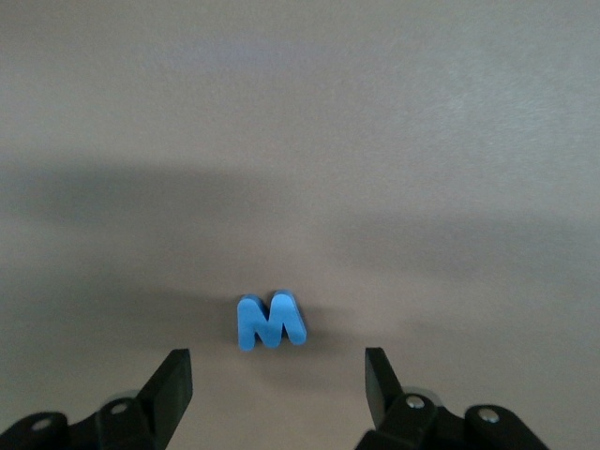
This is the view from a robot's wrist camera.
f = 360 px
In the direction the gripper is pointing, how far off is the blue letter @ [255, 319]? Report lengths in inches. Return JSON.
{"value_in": 1.4}

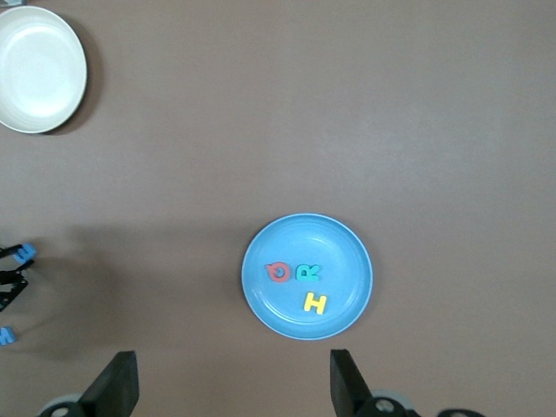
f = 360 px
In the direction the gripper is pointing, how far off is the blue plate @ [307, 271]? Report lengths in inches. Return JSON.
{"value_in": 15.6}

